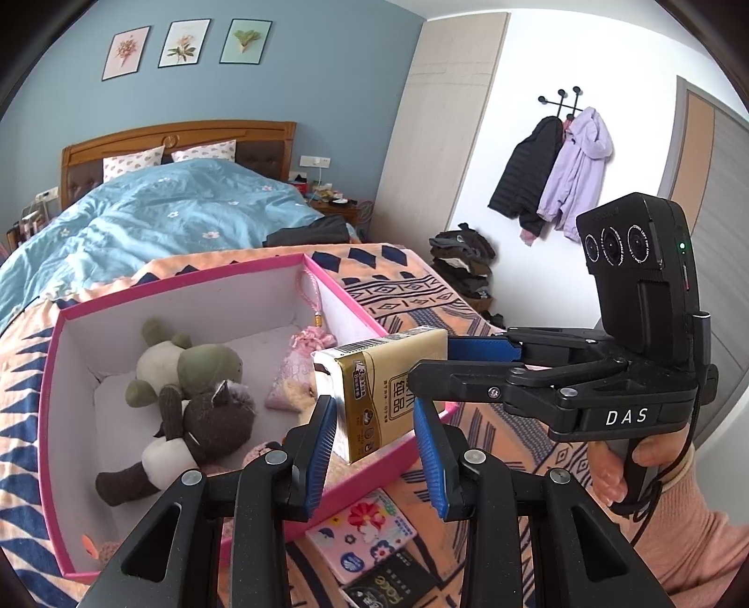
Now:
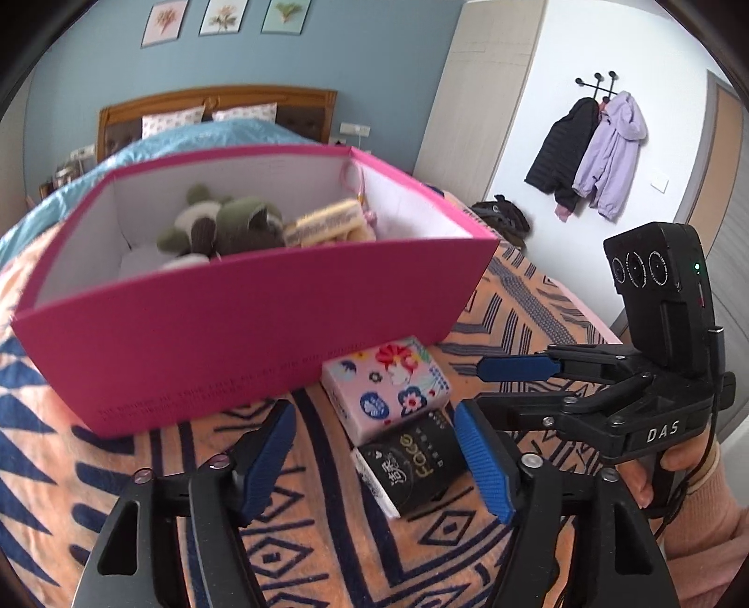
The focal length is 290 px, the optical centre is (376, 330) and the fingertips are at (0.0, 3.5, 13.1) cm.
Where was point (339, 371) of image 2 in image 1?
[320, 538]
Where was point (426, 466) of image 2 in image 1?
[397, 596]
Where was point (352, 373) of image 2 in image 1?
[331, 539]
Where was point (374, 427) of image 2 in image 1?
[354, 577]
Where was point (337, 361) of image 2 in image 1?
[317, 529]
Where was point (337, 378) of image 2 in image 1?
[319, 544]
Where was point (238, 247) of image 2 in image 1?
[207, 430]
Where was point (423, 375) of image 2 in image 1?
[390, 528]
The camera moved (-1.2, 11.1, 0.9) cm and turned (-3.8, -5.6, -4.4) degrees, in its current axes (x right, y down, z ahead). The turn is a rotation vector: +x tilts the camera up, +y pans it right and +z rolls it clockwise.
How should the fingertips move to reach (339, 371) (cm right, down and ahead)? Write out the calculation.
In image 1: (320, 538)
Lens distortion: too large to triangulate
Estimated depth ≈ 17.1 cm
Right of the camera = (x - centre x) · depth / focal length = (339 - 376) · 17.1 / 290 = -2.2 cm
Down from the camera = (y - centre y) · depth / focal length = (371 - 330) · 17.1 / 290 = 2.4 cm
Offset = (right, down, depth) - fingertips = (-2.2, 2.4, 17.1) - (0.0, 3.5, 13.1) = (-2.2, -1.1, 4.0) cm
Between the fingers? no
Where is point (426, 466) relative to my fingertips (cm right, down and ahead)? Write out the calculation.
In image 1: (397, 596)
Lens distortion: too large to triangulate
Estimated depth ≈ 14.6 cm
Right of the camera ≈ 2.8 cm
Down from the camera ≈ 7.6 cm
Offset = (right, down, depth) - fingertips = (2.8, 7.6, 14.6) - (0.0, 3.5, 13.1) = (2.8, 4.1, 1.5) cm
Between the fingers? no
